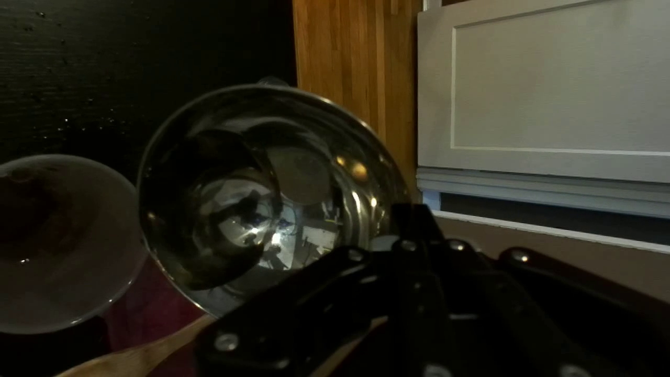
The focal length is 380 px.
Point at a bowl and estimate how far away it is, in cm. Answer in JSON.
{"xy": [225, 210], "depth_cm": 20.0}
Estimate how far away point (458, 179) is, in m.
1.924
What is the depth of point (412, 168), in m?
2.159
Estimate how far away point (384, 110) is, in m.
1.920
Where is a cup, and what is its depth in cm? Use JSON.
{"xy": [63, 246], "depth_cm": 29.5}
